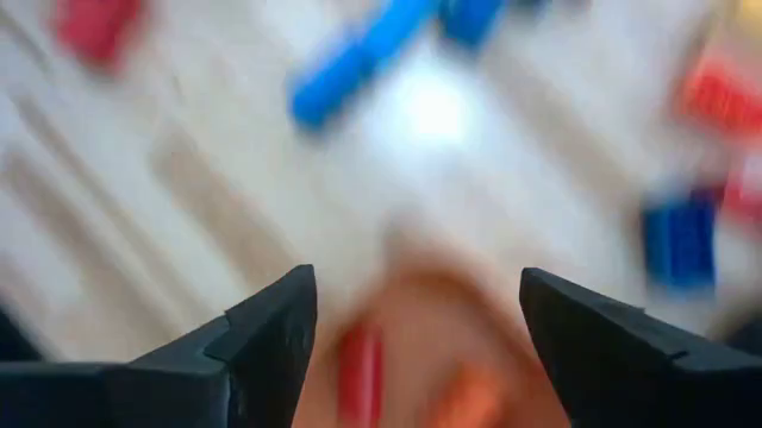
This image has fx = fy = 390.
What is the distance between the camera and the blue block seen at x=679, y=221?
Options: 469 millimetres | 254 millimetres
254 millimetres
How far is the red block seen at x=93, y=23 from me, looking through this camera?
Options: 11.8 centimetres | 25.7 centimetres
25.7 centimetres
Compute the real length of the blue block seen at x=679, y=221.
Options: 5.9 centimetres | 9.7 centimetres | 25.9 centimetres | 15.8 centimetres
5.9 centimetres
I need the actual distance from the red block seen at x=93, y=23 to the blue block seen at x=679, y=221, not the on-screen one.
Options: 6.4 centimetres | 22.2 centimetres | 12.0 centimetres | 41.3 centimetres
41.3 centimetres
